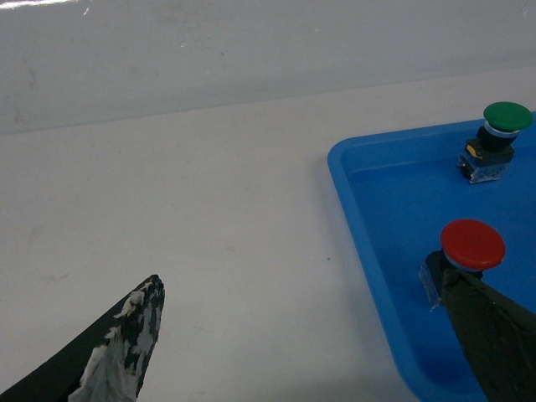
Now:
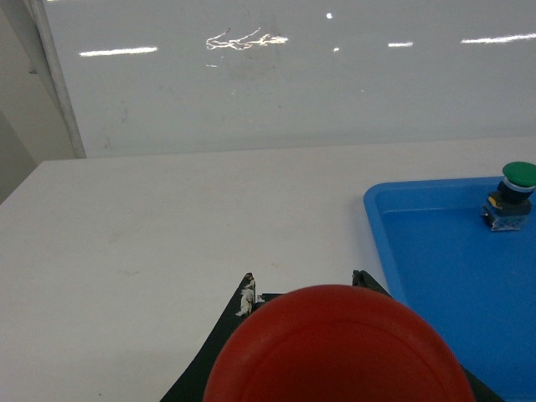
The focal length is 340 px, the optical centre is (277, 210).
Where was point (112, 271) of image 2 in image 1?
[34, 278]
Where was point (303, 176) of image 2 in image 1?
[257, 136]
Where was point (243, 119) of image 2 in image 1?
[181, 73]
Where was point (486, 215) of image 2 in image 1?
[463, 166]
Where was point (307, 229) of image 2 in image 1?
[266, 200]
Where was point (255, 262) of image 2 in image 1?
[206, 248]
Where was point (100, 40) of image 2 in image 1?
out of view
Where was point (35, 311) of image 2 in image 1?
out of view
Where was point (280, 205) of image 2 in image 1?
[233, 174]
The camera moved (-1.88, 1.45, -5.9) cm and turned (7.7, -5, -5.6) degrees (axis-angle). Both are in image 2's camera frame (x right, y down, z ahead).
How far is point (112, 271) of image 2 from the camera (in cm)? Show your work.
In image 1: (34, 278)
Lens distortion: small
Without the rotation = (34, 278) rotated by (-7.7, 5, 5.6) degrees = (62, 299)
Shift in x = 62 - 112 = -50 px
Pixels from centre = 62 - 277 = -215 px
Depth = (focal length * move right - pixels from centre * move ahead) / shift = (340 * (-1.88) - (-215) * (-5.9)) / (-50) = (-639.2 - 1268.5) / (-50) = -1907.7 / (-50) = 38.2 cm
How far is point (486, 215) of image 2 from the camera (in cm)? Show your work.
In image 1: (463, 166)
Lens distortion: small
Without the rotation = (463, 166) rotated by (-7.7, 5, 5.6) degrees = (504, 231)
Shift in x = 504 - 486 = 18 px
Pixels from centre = 504 - 277 = 227 px
Depth = (focal length * move right - pixels from centre * move ahead) / shift = (340 * (-1.88) - 227 * (-5.9)) / 18 = (-639.2 - (-1339.3)) / 18 = 700.1 / 18 = 38.9 cm
